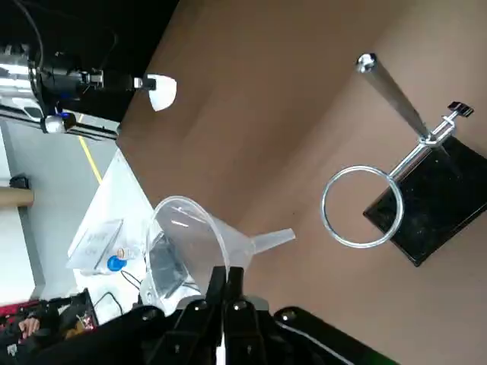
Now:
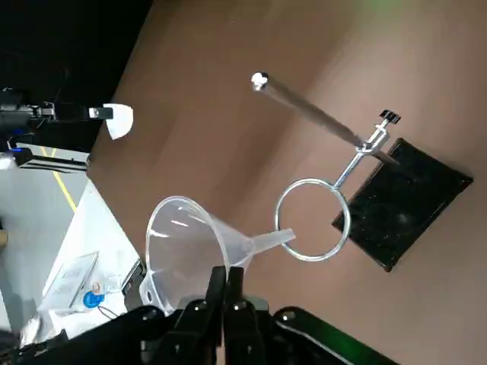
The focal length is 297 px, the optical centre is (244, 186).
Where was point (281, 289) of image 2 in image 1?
[303, 272]
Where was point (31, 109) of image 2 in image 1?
[80, 75]
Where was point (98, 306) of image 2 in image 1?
[121, 270]
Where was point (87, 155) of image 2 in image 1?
[118, 124]
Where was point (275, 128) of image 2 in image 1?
[312, 111]
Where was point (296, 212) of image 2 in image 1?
[326, 198]
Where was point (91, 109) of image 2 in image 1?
[136, 79]
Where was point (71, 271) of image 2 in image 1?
[96, 235]
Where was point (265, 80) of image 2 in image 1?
[371, 61]
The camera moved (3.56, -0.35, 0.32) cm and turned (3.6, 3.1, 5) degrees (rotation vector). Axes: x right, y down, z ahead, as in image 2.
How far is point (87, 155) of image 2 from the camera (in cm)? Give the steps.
Match in image 1: (118, 124)
Lens distortion: small
Corrected for the turn = (118, 124) rotated by (-3.6, -3.1, -5) degrees = (96, 154)
Disparity in x = 96 - 87 = 9 px, too small to triangulate
Depth by eye: about 126.4 cm
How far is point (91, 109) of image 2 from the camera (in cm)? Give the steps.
Match in image 1: (136, 79)
Lens distortion: small
Corrected for the turn = (136, 79) rotated by (-3.6, -3.1, -5) degrees = (112, 108)
Disparity in x = 112 - 91 = 21 px
Pixels from centre = 112 - 244 = -132 px
Depth = (focal length * move right - pixels from centre * move ahead) / disparity = (297 * 3.56 - (-132) * 0.32) / 21 = (1057.32 - (-42.24)) / 21 = 1099.56 / 21 = 52.4 cm
